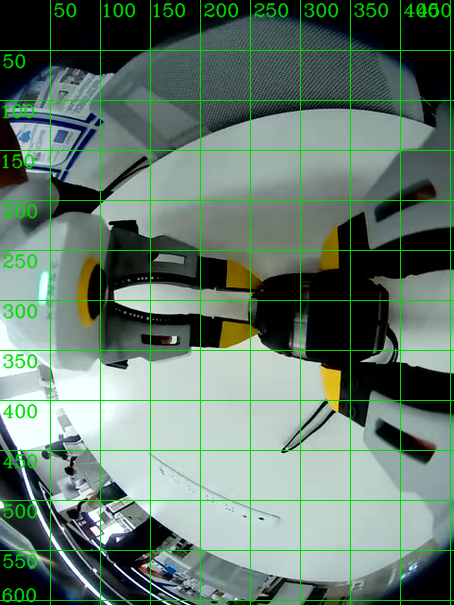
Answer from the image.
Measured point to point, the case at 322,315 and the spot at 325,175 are 15.0cm apart.
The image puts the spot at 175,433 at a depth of 26.5cm.
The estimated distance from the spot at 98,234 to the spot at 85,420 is 96.2cm.
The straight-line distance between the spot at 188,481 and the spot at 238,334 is 33.9cm.
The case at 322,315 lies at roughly 8.1cm from the camera.
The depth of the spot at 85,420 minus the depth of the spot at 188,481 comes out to 34.3cm.
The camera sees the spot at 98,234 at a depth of 6.7cm.
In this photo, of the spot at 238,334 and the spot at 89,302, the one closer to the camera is the spot at 89,302.
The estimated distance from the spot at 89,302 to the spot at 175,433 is 28.5cm.
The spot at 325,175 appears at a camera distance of 13.9cm.
